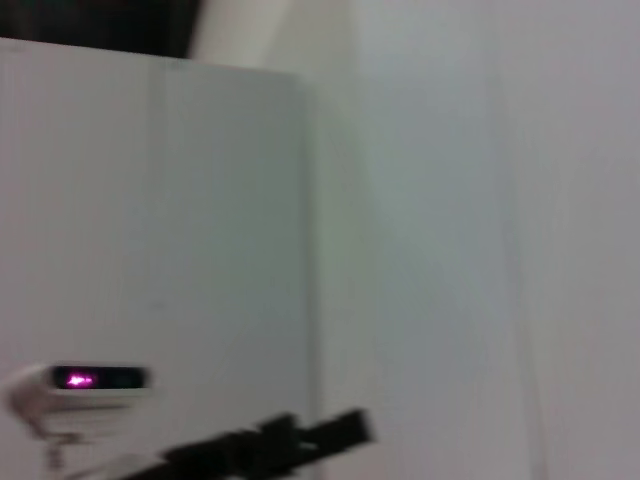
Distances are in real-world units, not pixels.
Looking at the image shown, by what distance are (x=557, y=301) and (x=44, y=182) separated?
80.0 centimetres

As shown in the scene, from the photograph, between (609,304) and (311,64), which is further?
(311,64)

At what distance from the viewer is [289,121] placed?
113.3cm

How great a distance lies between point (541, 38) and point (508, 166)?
119 mm

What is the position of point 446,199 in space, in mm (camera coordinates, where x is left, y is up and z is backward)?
(-136, 49, -688)

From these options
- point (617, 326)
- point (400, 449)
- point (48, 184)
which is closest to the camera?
point (617, 326)

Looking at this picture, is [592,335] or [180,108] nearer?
[592,335]

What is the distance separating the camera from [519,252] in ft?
1.880

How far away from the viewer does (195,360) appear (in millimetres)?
972

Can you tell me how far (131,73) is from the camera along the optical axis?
42.05 inches

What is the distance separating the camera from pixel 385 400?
0.799m

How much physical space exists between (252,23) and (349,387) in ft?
3.097

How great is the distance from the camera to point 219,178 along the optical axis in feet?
3.492

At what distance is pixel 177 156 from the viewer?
1052 millimetres

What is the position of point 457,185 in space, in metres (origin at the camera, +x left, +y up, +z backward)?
(-0.144, 0.063, -0.669)

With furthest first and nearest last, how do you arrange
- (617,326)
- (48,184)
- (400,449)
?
(48,184) > (400,449) > (617,326)

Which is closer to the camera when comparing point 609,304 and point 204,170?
point 609,304

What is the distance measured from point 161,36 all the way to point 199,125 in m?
2.310

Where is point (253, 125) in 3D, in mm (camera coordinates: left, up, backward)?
(134, 214, -1110)

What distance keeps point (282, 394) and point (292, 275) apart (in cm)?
20.2

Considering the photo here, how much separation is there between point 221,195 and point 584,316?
0.697m

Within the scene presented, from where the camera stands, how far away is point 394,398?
0.777 meters

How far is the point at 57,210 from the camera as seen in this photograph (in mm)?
968
